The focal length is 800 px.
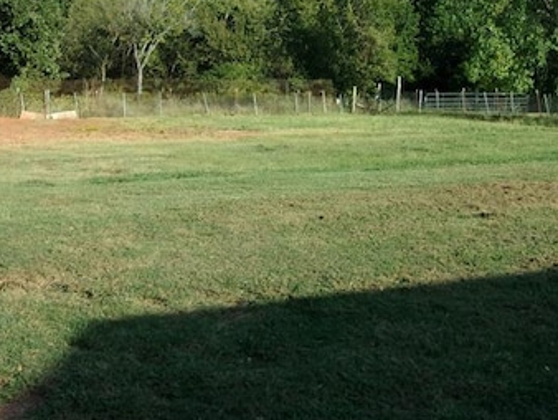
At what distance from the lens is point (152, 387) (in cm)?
475

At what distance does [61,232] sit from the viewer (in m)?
9.40

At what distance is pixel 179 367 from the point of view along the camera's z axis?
5019 mm

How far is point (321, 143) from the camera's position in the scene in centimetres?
2323

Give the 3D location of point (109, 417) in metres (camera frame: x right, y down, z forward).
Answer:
(-0.86, 1.06, 4.38)

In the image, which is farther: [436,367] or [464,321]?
[464,321]

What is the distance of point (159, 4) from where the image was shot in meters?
56.5

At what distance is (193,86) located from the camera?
175 ft

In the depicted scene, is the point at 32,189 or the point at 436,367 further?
the point at 32,189

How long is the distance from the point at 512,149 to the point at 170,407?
17193mm

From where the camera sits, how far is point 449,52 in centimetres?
5859

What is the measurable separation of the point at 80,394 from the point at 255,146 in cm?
1795

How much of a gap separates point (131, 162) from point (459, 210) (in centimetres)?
962

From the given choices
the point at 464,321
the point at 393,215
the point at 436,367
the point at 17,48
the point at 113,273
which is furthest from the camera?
the point at 17,48

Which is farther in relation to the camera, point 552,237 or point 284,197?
point 284,197

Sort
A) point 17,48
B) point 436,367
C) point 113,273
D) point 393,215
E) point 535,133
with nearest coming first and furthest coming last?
point 436,367
point 113,273
point 393,215
point 535,133
point 17,48

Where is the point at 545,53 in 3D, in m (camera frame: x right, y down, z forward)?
(13.30, -7.77, 38.59)

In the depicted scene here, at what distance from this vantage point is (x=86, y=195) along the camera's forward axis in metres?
12.5

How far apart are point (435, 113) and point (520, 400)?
139 feet

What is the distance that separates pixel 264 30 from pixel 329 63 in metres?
5.62

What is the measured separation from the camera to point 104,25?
56862mm

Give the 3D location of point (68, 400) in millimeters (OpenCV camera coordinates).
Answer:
(-1130, 1026, 4607)

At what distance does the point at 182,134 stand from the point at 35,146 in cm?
649
